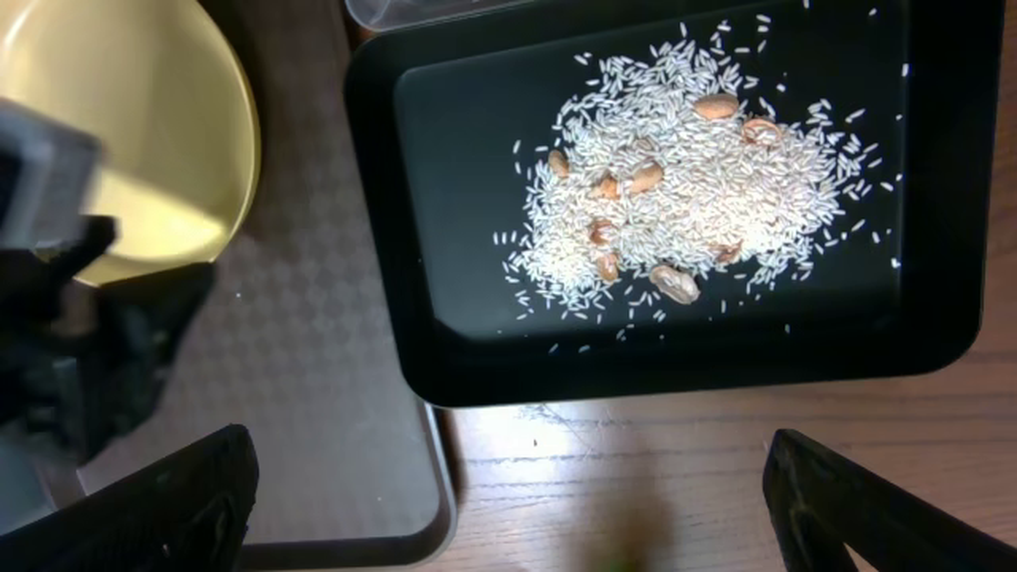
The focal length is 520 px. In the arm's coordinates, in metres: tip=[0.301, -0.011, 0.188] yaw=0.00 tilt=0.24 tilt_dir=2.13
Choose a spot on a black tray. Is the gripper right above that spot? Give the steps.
Black tray: pixel (461, 85)
Where the gripper would land: (550, 267)
Offset right in the image ≈ -0.048 m
Offset up in the image ≈ 0.095 m
Image right, in the arm's axes = (cos(yaw), sin(yaw)) = (cos(0.00), sin(0.00)) = (1.000, 0.000)
Image up, in the arm's axes = (-sin(yaw), cos(yaw)) = (0.000, 1.000)
Move = offset right × image right + offset up × image up = -0.048 × (1.000, 0.000) + 0.095 × (0.000, 1.000) = (-0.048, 0.095) m
New position = tip + move = (0.301, -0.011) + (-0.048, 0.095) = (0.253, 0.084) m
Length of the move = √((-0.048)² + 0.095²) = 0.106 m
Lined up (within 0.02 m)? 0.106 ≥ 0.02, so no
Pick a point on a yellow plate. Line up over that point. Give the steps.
Yellow plate: pixel (121, 65)
Where the gripper would land: (550, 267)
Offset right in the image ≈ -0.245 m
Offset up in the image ≈ 0.109 m
Image right, in the arm's axes = (cos(yaw), sin(yaw)) = (cos(0.00), sin(0.00)) = (1.000, 0.000)
Image up, in the arm's axes = (-sin(yaw), cos(yaw)) = (0.000, 1.000)
Move = offset right × image right + offset up × image up = -0.245 × (1.000, 0.000) + 0.109 × (0.000, 1.000) = (-0.245, 0.109) m
New position = tip + move = (0.301, -0.011) + (-0.245, 0.109) = (0.056, 0.098) m
Length of the move = √((-0.245)² + 0.109²) = 0.268 m
Lined up before the move (within 0.02 m)? 0.268 ≥ 0.02, so no
